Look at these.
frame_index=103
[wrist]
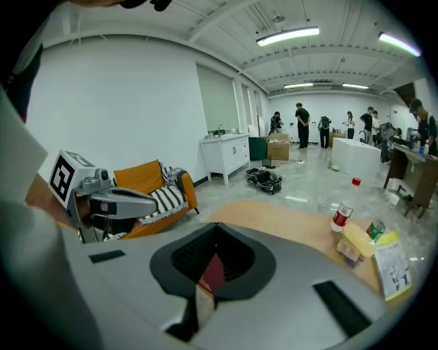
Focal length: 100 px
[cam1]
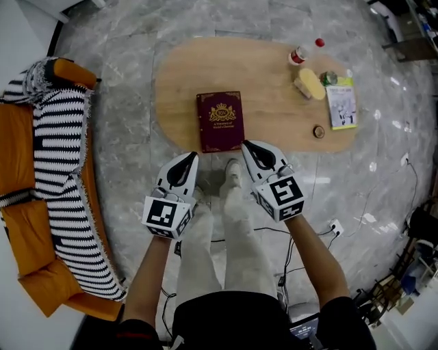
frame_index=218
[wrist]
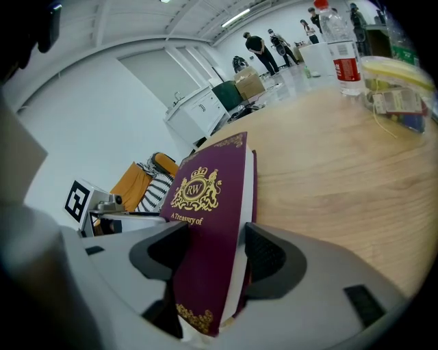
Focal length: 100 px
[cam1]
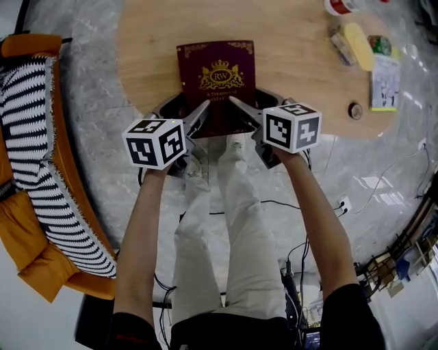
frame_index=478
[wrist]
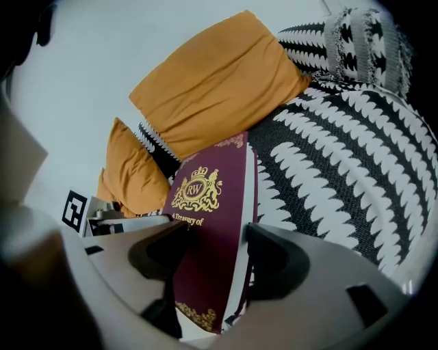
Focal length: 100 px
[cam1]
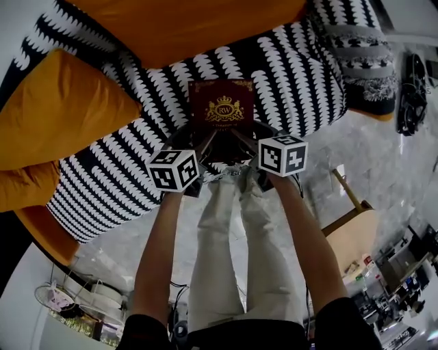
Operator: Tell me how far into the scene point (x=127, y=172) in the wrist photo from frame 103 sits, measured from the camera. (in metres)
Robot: 0.91 m
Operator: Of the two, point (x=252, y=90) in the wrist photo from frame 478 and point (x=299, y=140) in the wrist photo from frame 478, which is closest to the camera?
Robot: point (x=299, y=140) in the wrist photo from frame 478
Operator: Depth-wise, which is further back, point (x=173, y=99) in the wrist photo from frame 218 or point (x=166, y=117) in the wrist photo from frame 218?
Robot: point (x=173, y=99) in the wrist photo from frame 218
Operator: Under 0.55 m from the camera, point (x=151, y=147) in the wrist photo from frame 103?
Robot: no
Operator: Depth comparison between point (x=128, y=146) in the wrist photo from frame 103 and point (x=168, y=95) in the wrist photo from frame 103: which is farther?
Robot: point (x=168, y=95) in the wrist photo from frame 103
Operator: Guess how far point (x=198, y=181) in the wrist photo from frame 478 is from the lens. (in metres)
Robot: 0.12 m
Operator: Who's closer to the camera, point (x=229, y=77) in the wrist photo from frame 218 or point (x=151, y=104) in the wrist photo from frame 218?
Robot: point (x=151, y=104) in the wrist photo from frame 218
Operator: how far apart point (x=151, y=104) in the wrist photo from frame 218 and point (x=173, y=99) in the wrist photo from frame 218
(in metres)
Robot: 0.62 m
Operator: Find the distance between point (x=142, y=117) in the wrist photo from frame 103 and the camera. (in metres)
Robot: 1.08 m
